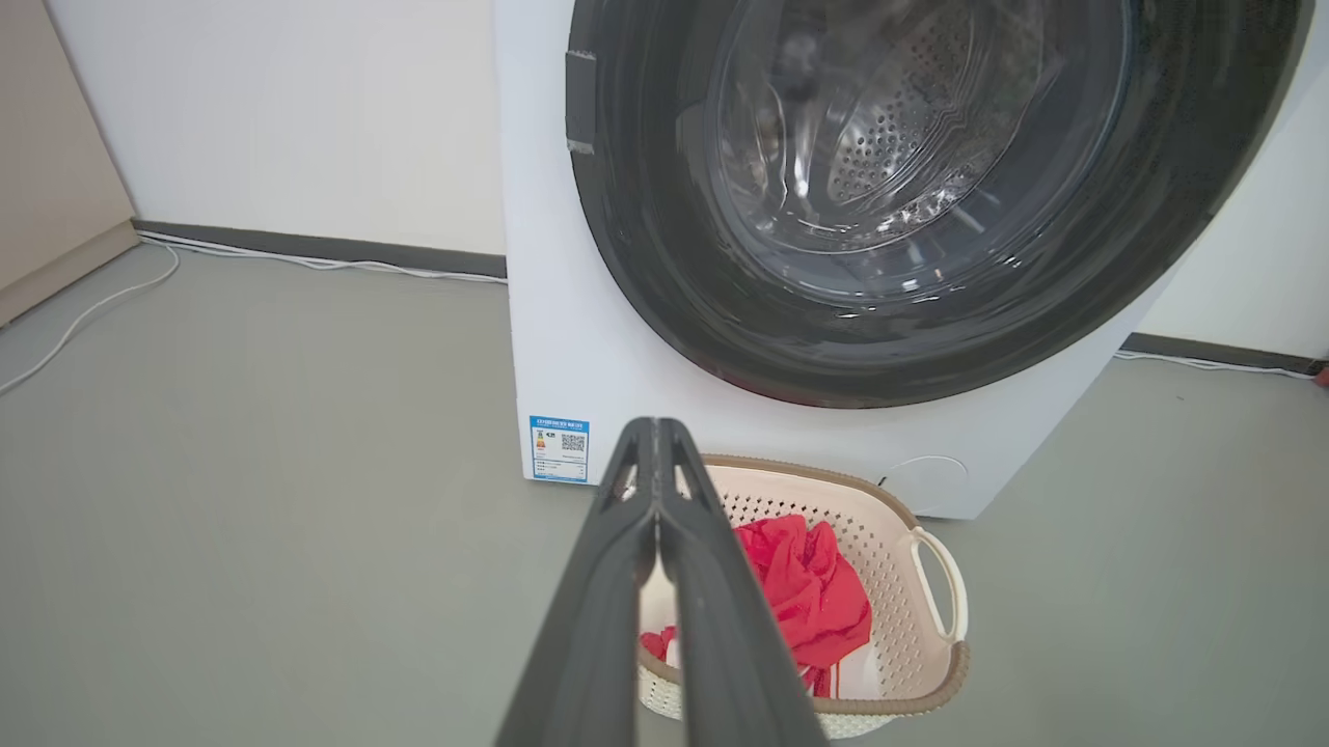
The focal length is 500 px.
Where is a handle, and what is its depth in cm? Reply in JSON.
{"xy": [920, 532], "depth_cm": 47.1}
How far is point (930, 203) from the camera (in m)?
0.431
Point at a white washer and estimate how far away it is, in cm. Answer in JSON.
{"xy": [801, 288], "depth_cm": 44.3}
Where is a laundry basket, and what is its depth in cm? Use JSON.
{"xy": [911, 667], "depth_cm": 43.2}
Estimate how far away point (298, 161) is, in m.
0.963
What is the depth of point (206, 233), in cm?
104.5
